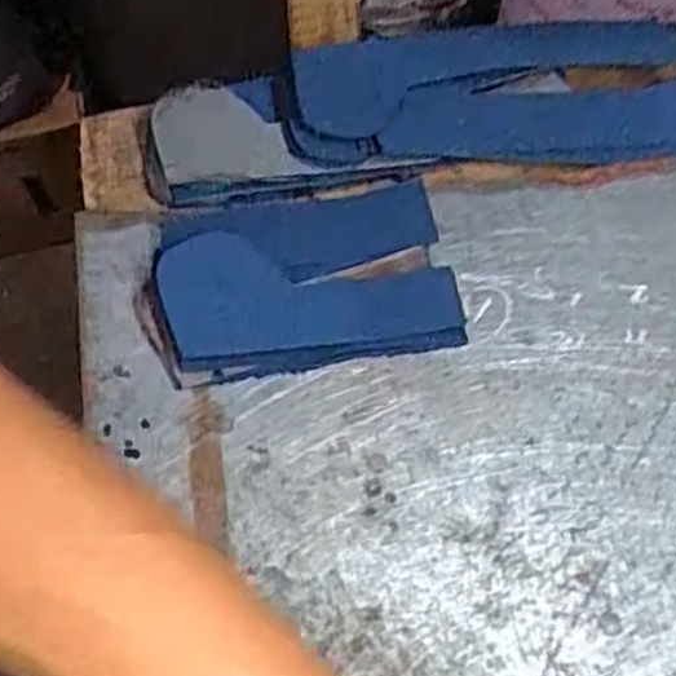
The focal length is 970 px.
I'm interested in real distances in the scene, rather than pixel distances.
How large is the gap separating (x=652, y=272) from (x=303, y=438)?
193 mm

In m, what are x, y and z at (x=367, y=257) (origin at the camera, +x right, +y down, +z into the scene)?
(0.015, -0.040, 0.483)

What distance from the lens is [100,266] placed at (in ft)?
1.593

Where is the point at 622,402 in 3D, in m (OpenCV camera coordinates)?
(0.131, 0.030, 0.461)

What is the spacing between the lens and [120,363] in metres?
0.457

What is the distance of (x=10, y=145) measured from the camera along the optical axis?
133.3 centimetres

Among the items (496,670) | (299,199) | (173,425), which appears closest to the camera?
(496,670)

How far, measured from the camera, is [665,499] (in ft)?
1.451

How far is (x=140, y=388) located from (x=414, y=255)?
0.149 meters

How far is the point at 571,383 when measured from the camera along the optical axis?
463 mm

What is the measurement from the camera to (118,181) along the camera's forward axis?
20.01 inches

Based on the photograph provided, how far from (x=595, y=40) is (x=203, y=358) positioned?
27.6 centimetres

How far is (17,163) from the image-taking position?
53.69 inches

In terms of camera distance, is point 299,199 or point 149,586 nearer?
point 149,586

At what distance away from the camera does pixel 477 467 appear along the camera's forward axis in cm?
44.4

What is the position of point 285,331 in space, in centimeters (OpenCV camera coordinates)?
(-2.5, -0.3, 46.1)

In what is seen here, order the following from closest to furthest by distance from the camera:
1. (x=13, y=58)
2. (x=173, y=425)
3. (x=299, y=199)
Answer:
(x=173, y=425), (x=299, y=199), (x=13, y=58)

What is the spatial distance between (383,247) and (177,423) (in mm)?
133

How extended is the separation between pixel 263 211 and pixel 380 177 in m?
0.064

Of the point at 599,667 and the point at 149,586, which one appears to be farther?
the point at 599,667

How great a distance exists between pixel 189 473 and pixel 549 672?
0.571 ft

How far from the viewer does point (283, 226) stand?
48.4 centimetres

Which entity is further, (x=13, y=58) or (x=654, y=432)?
(x=13, y=58)
